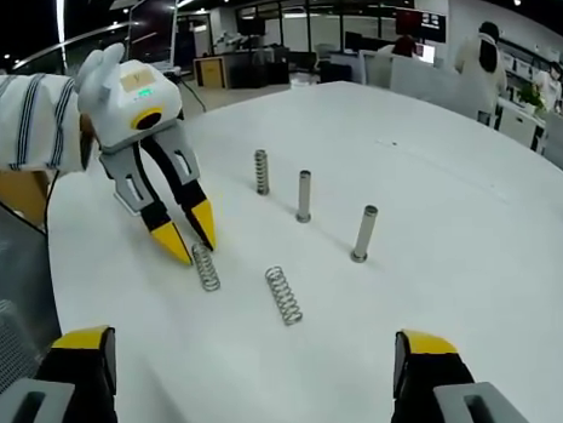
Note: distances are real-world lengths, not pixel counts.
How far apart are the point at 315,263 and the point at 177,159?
0.534 ft

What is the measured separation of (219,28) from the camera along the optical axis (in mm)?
4791

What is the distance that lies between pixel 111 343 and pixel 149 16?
756mm

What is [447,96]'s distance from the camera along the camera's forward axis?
36.18 inches

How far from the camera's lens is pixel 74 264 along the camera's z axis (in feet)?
0.75

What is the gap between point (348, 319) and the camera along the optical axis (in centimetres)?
19.0

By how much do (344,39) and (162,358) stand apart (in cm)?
565.5

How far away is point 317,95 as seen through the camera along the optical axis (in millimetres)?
806

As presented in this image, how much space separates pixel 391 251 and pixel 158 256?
0.802 ft

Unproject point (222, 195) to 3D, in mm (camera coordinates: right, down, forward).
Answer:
(-78, -21, 332)

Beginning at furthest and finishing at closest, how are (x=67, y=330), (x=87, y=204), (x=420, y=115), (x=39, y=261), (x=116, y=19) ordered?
(x=116, y=19) > (x=420, y=115) > (x=87, y=204) > (x=39, y=261) > (x=67, y=330)

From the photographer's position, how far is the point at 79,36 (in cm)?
335.9

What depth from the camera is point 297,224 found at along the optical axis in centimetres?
28.4

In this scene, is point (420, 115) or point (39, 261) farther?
point (420, 115)

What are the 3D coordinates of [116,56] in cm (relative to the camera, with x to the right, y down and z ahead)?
(-11.6, -11.8, 13.5)

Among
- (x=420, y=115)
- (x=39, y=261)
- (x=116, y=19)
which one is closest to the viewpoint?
(x=39, y=261)

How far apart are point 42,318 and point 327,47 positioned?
577.1 centimetres

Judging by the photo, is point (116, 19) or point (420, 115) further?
point (116, 19)

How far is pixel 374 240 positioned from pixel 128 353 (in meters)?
0.26

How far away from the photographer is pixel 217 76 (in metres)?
4.48

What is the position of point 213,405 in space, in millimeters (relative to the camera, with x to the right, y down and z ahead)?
(-42, 132, 134)

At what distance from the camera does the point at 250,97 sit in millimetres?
3938
